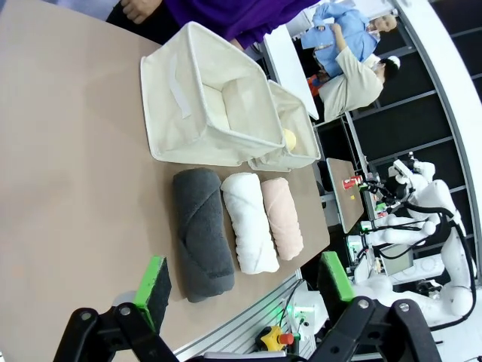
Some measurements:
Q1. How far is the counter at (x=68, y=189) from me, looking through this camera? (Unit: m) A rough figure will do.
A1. I'd say 0.31m.

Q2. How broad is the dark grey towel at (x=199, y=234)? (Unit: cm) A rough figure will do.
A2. I'd estimate 8cm.

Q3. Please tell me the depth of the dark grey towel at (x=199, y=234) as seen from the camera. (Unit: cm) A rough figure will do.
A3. About 42cm from the camera.

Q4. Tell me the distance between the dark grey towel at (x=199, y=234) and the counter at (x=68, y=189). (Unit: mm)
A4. Best guess: 206mm.

